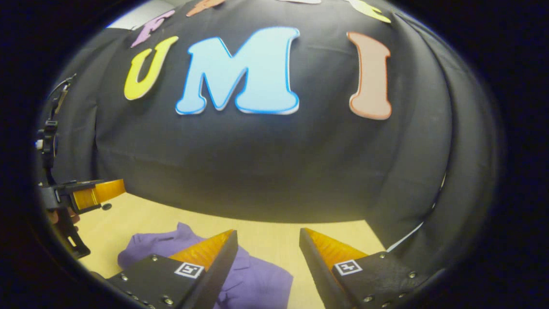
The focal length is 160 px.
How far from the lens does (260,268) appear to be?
243 mm

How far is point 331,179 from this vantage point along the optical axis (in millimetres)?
407

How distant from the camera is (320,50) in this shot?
1.012ft

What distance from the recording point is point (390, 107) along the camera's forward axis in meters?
0.331

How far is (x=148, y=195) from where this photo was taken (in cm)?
45.7

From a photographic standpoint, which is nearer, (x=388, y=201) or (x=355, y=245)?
(x=355, y=245)

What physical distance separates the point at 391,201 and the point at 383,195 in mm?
46

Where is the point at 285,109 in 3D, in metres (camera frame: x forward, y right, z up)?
(0.361, 0.028, 0.123)

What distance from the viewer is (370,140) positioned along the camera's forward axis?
371 millimetres

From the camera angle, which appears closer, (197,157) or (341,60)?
(341,60)

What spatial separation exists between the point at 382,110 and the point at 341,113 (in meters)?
0.133

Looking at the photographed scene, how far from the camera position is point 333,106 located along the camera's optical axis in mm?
353

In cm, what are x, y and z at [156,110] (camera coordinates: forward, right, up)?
(37.4, -37.4, 16.8)

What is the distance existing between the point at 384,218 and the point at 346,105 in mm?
456

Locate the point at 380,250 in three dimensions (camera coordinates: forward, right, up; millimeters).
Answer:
(280, 307, -299)

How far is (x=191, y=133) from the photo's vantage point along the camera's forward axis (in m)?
0.388

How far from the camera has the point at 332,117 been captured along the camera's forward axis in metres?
0.361

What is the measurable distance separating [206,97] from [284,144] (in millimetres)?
252

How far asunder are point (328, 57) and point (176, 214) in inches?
26.76

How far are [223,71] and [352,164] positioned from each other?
447 mm
